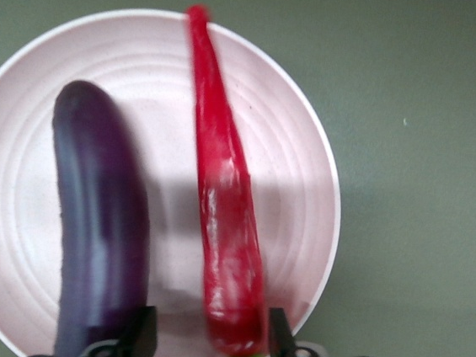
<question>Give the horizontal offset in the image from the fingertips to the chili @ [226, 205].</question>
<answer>From here, 7 millimeters to the right.</answer>
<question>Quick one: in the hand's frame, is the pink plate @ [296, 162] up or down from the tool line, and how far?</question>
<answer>The gripper should go 81 millimeters up.</answer>
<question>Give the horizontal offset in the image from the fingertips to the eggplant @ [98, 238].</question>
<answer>From here, 48 millimeters to the left.</answer>
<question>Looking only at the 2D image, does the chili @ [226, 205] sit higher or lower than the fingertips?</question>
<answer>In the 2D image, the chili @ [226, 205] appears higher than the fingertips.</answer>
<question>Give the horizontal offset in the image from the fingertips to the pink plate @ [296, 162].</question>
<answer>From here, 45 millimeters to the right.</answer>
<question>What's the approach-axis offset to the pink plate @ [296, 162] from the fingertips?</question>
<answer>18 millimeters along the approach axis.</answer>
